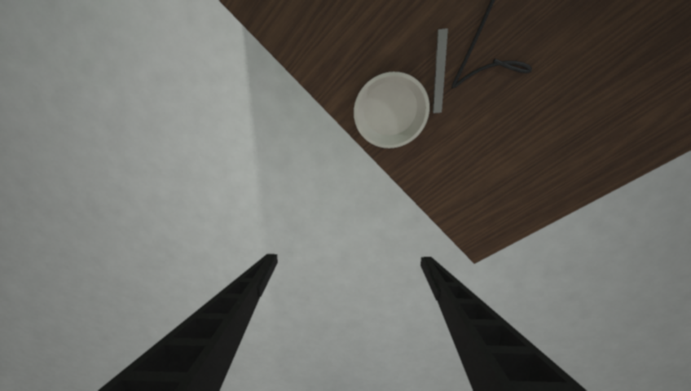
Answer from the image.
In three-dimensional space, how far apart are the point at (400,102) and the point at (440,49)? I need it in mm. 60
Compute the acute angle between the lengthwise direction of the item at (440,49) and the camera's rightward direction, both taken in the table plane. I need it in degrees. 84
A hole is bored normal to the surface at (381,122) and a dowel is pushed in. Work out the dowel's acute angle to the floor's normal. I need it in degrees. 0
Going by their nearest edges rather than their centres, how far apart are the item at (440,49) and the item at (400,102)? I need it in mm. 11
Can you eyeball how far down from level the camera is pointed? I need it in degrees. 59
